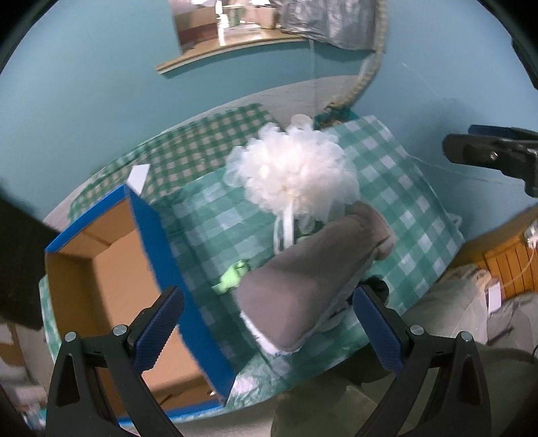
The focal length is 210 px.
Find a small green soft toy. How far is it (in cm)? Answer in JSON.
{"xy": [234, 276], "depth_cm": 27.8}
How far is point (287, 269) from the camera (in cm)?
22.9
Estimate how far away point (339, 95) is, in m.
1.101
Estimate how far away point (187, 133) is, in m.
0.835
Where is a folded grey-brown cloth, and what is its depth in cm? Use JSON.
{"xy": [303, 282], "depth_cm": 22.3}
